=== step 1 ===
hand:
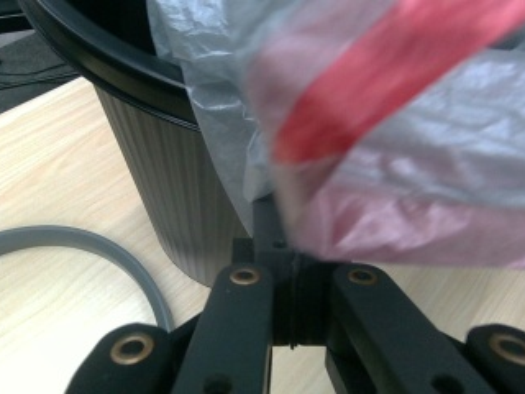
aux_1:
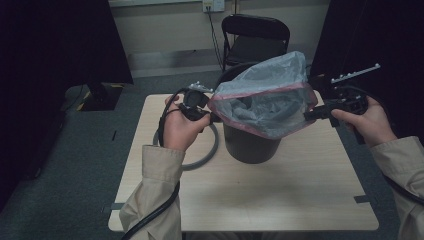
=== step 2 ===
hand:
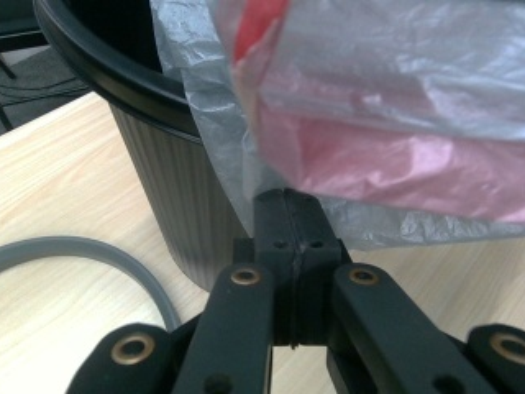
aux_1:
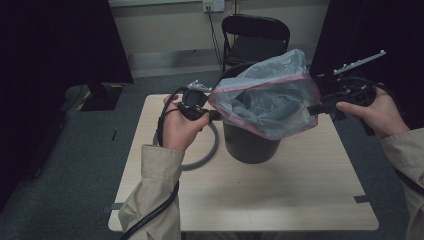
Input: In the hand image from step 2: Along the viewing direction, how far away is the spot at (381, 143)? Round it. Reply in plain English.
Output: Judging by eye, the spot at (381, 143) is 8 cm from the camera.
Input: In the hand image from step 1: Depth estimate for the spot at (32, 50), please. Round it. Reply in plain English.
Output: The camera's distance to the spot at (32, 50) comes out to 134 cm.
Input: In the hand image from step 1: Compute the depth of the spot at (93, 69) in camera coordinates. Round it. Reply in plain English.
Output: The estimated depth of the spot at (93, 69) from the camera is 13 cm.
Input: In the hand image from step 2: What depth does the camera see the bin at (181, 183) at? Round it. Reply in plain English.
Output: Measured from the camera, the bin at (181, 183) is 18 cm away.
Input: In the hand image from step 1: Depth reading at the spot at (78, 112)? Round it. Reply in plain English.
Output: The camera's distance to the spot at (78, 112) comes out to 42 cm.
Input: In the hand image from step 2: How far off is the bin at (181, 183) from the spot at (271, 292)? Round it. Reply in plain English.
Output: The vector from the spot at (271, 292) to the bin at (181, 183) has a length of 13 cm.
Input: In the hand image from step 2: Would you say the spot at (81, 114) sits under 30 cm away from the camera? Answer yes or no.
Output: no
